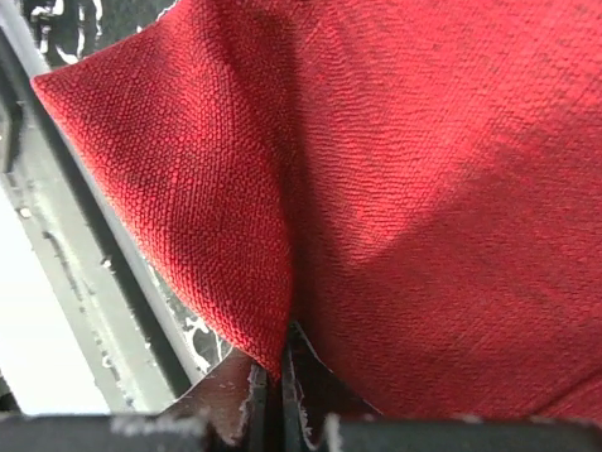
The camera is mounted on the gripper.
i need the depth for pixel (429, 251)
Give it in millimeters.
105 mm

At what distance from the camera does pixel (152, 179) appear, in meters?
0.100 m

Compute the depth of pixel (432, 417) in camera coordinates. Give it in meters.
0.117 m

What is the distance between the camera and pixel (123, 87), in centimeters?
10.6 cm

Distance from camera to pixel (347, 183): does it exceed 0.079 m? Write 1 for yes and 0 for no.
1

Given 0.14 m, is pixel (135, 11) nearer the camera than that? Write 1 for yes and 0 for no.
0

